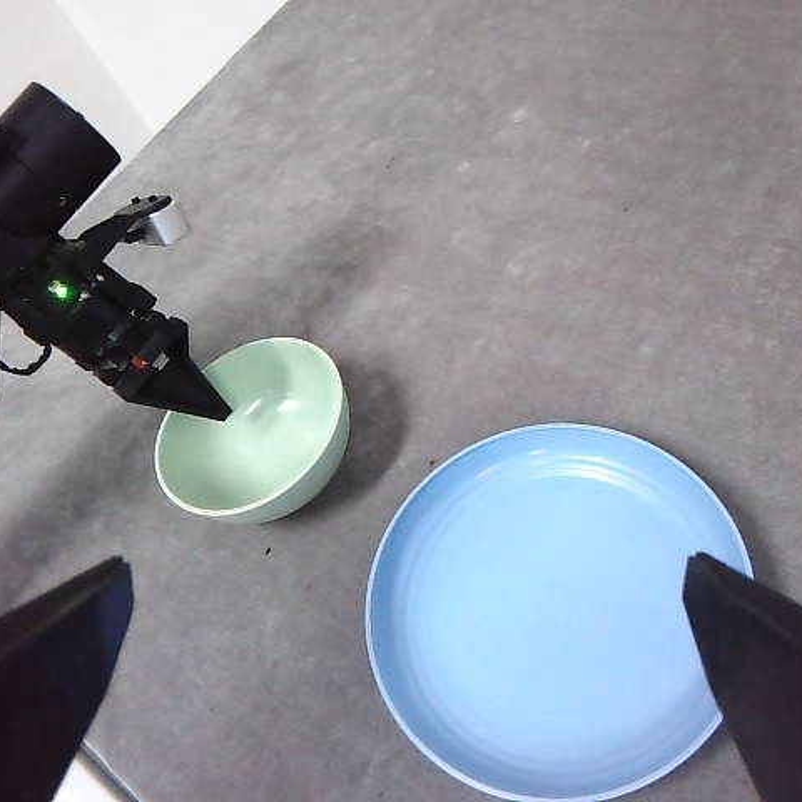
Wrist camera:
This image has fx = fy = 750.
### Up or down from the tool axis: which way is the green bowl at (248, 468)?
down

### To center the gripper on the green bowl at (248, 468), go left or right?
left

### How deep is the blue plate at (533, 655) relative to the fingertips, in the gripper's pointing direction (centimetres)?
21 cm

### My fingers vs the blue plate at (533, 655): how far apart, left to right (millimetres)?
65 mm right

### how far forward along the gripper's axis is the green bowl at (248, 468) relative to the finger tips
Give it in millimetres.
361 mm

